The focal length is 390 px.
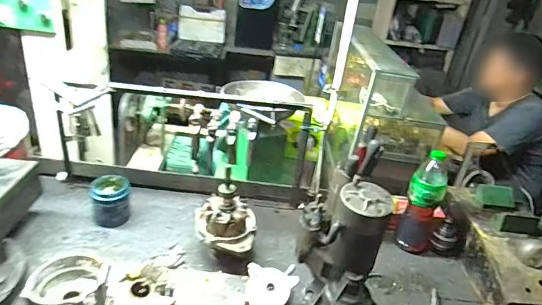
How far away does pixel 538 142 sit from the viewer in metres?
1.599

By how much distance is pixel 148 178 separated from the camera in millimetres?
1167

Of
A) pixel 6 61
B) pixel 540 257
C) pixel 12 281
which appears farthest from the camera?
pixel 6 61

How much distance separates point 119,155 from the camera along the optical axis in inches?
54.05

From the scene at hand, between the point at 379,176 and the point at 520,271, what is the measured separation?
1.511 feet

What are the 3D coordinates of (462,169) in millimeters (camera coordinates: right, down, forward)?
(554, 48, 1168)

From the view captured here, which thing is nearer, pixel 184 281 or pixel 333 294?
pixel 333 294

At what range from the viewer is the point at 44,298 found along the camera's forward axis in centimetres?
74.2

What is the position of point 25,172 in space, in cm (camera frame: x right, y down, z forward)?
(-58.2, 4.7, 88.6)

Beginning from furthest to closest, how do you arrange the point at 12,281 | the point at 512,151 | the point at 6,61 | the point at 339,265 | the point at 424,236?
the point at 512,151 → the point at 6,61 → the point at 424,236 → the point at 12,281 → the point at 339,265

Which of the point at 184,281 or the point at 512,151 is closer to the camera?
the point at 184,281

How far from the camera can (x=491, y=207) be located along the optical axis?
3.431 ft

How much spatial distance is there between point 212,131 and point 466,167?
0.751m

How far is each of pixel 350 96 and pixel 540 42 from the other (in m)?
0.897

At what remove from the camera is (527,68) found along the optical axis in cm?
164.7

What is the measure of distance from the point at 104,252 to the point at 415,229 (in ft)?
2.539

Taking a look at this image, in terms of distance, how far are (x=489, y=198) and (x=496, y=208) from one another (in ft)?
0.093

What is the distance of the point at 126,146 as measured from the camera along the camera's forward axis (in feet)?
4.477

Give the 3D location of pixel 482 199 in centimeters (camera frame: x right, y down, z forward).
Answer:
(54.8, 12.0, 105.2)

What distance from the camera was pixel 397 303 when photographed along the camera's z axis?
0.890m

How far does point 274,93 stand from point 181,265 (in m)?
0.596

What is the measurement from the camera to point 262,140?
1.232 meters

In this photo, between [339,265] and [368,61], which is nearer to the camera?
[339,265]
